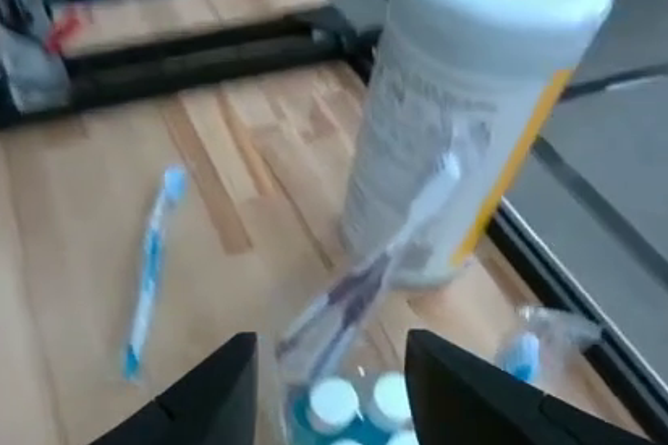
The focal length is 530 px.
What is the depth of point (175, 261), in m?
0.401
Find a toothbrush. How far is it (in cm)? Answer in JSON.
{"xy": [173, 178], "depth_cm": 44.1}
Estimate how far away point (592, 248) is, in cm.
155.5
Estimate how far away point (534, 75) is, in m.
0.241
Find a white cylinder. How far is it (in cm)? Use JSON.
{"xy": [482, 46], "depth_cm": 24.1}
